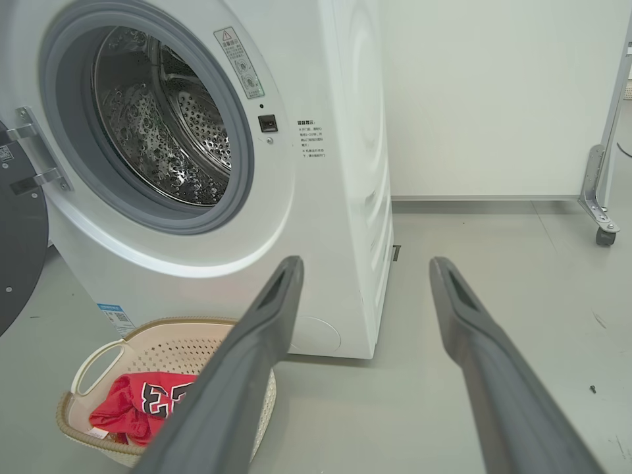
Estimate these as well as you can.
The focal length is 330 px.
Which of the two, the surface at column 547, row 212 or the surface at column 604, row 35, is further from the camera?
surface at column 547, row 212

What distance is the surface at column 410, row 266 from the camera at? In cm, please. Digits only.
83.5

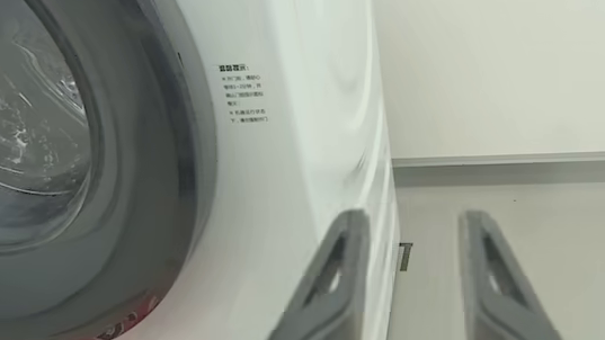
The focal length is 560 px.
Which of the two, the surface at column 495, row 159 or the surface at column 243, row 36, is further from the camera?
surface at column 495, row 159

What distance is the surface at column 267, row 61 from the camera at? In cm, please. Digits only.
38.9

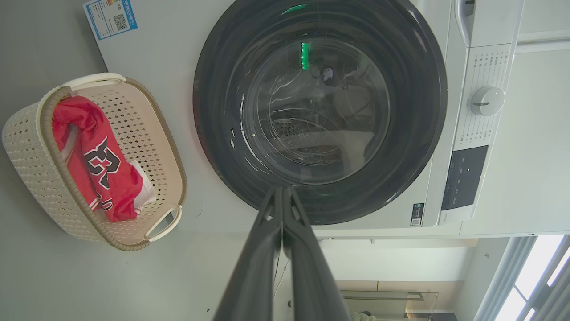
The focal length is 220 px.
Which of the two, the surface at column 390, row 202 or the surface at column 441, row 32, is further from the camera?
surface at column 390, row 202

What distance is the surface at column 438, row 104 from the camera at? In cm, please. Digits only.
35.7

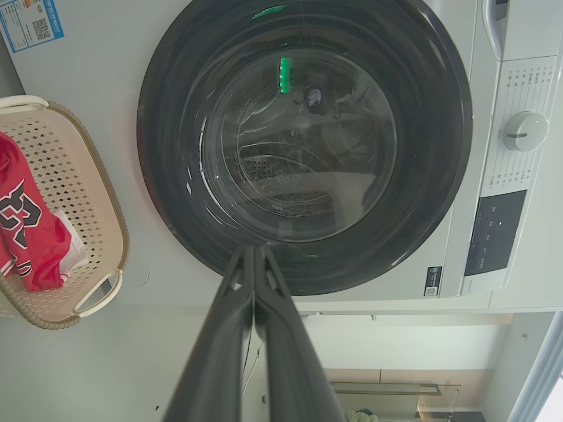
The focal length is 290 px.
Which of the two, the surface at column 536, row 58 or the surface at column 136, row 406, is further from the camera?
surface at column 136, row 406

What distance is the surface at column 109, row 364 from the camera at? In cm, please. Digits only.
57.8

